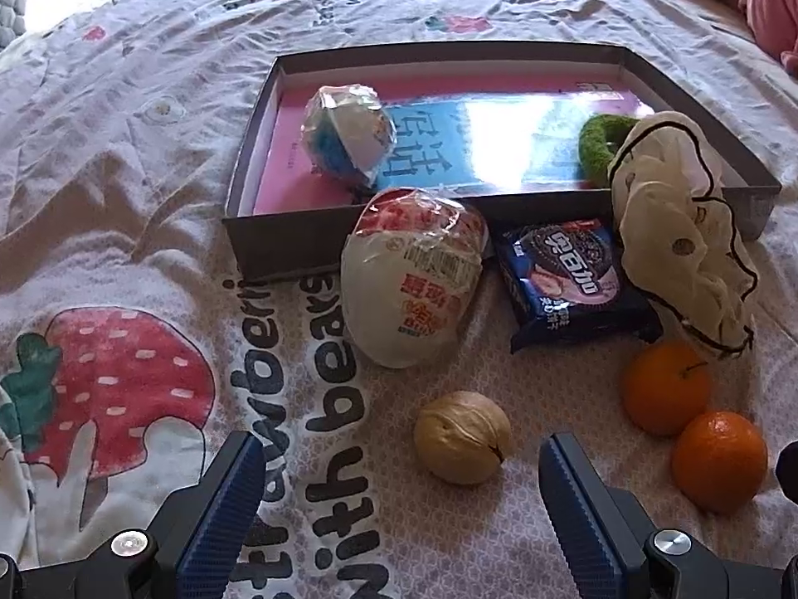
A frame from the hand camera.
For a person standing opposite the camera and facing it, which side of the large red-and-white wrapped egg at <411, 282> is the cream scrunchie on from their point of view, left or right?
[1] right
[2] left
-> 2
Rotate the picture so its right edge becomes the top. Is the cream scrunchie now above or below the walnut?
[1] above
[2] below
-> 1
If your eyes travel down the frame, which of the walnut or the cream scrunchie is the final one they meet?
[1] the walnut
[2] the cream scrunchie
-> 1
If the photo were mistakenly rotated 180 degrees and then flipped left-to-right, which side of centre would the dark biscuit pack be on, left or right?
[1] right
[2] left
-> 1
